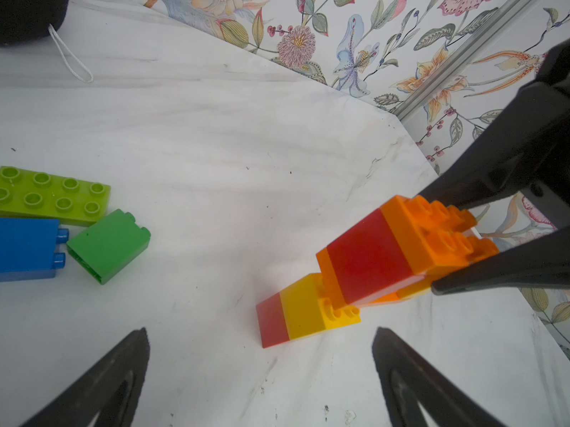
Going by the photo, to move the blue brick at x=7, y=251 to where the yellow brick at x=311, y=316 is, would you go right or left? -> right
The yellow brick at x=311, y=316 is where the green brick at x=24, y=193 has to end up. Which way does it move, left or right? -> right
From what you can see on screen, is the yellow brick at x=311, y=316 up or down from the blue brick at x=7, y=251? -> down
